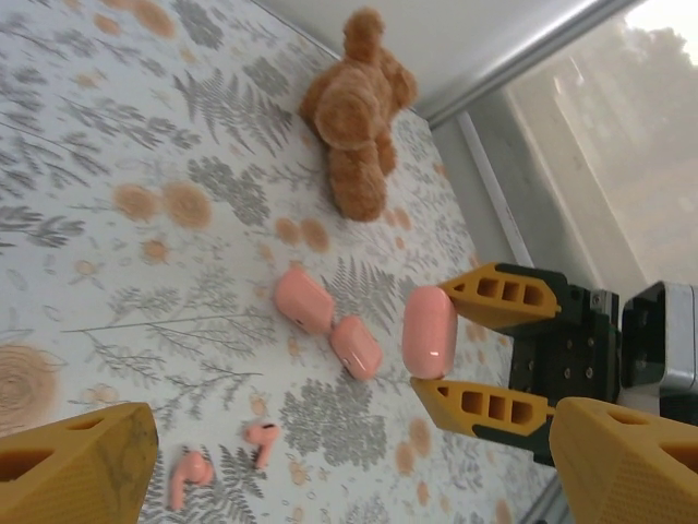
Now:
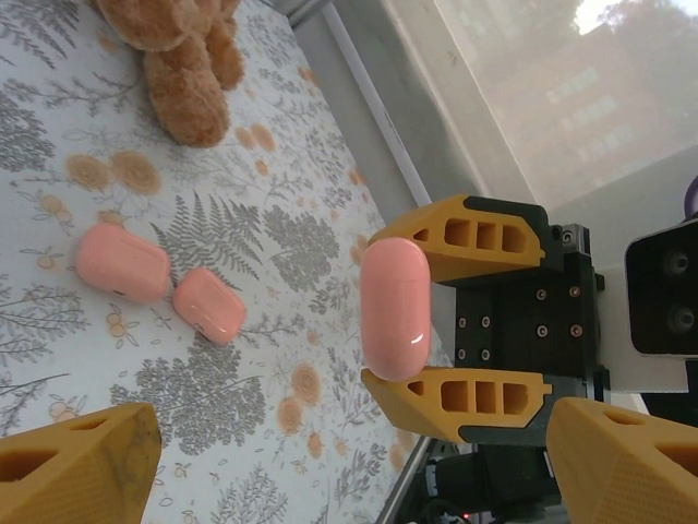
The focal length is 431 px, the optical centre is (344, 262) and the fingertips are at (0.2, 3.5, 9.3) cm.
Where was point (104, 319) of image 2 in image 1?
[286, 340]
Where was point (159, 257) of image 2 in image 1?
[327, 300]
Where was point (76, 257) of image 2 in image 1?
[276, 290]
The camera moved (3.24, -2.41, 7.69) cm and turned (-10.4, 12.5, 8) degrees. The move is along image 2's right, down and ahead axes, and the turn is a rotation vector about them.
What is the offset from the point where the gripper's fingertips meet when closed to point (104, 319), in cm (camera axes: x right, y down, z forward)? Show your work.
In image 1: (286, 340)
Lens distortion: small
Without the rotation = (286, 340) rotated by (10.4, -12.5, -8) degrees = (194, 277)
Parallax in x = 194 − 104 = 90 px
Pixels from centre = 194 − 344 = -150 px
Depth = (focal length × move right − pixels from centre × move ahead) / parallax = (431 × 3.24 − (-150) × 7.69) / 90 = (1396.44 − (-1153.5)) / 90 = 2549.94 / 90 = 28.3 cm
Right of the camera ≈ -15.9 cm
Down from the camera ≈ 3.8 cm
Offset = (right, down, depth) − fingertips = (-15.9, 3.8, 28.3) − (0.2, 3.5, 9.3) = (-16.1, 0.3, 19.0) cm
Would the fingertips close on that exact spot? no
